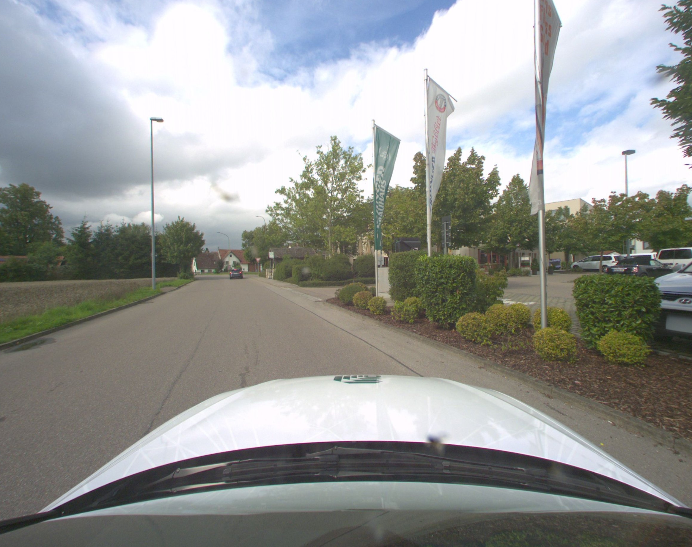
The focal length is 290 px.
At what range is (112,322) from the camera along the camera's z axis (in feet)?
31.1

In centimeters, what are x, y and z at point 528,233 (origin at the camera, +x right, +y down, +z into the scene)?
(1557, -338, 2401)

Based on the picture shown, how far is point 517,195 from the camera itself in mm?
25338

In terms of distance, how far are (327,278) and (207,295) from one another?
25.8 feet

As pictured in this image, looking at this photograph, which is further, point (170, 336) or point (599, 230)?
point (599, 230)

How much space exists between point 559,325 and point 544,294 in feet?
2.10

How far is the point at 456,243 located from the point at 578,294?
10.5m

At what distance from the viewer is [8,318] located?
26.8ft

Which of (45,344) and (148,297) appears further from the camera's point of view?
(148,297)

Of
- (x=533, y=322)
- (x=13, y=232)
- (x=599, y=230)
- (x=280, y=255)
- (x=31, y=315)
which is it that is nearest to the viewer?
(x=533, y=322)

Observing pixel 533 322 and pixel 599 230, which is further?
pixel 599 230

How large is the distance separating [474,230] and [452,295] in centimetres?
915

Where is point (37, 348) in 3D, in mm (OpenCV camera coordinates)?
(-6658, 1582, 6454)

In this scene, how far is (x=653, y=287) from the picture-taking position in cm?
387

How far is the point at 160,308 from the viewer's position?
42.6 feet

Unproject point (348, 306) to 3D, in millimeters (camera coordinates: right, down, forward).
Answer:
(106, 1151, 10399)

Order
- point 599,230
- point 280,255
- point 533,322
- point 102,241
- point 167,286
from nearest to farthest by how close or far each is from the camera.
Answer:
point 533,322 < point 599,230 < point 167,286 < point 280,255 < point 102,241

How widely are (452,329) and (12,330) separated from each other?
1086cm

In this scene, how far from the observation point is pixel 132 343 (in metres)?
6.55

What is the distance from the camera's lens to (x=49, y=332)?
802 centimetres

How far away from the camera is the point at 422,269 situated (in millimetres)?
5973

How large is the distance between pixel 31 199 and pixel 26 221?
5.61m

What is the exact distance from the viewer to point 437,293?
5.78 metres
